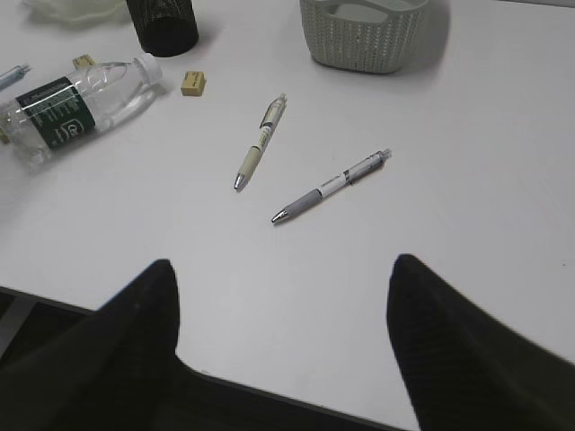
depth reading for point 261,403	32.2 cm
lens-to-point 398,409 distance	30.2 cm
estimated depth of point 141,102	51.0 cm
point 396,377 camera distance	31.5 cm
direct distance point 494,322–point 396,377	25.4 cm
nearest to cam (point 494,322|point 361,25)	Point 494,322
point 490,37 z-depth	56.1 cm
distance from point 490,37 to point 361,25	20.1 cm
